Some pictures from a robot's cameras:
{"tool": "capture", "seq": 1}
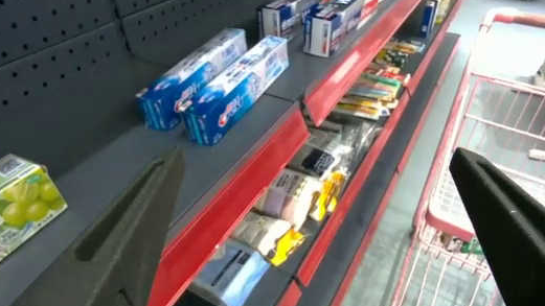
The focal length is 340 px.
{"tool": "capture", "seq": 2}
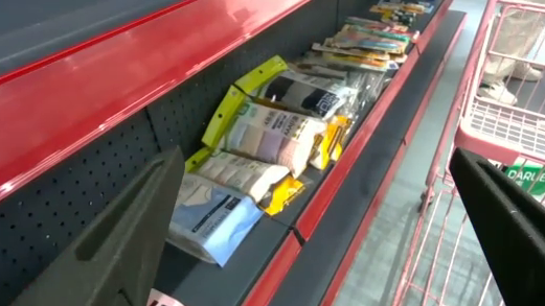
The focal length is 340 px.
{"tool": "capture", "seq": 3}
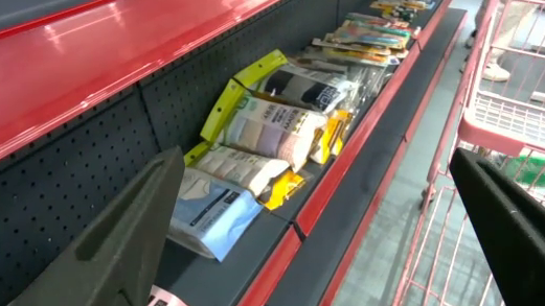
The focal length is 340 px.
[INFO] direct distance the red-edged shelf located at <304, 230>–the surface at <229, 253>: 14 cm
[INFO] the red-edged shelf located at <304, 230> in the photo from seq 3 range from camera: 61 cm
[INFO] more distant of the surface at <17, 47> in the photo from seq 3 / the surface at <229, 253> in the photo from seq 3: the surface at <229, 253> in the photo from seq 3
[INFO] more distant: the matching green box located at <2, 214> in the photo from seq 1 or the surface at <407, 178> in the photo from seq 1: the surface at <407, 178> in the photo from seq 1
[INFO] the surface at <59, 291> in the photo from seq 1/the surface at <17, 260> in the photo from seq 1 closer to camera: the surface at <59, 291> in the photo from seq 1
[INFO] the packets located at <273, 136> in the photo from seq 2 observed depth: 70 cm
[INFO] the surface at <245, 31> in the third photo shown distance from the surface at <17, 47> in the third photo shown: 72 cm
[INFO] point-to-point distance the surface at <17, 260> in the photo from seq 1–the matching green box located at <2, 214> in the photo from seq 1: 4 cm
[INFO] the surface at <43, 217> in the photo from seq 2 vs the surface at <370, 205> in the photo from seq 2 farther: the surface at <370, 205> in the photo from seq 2
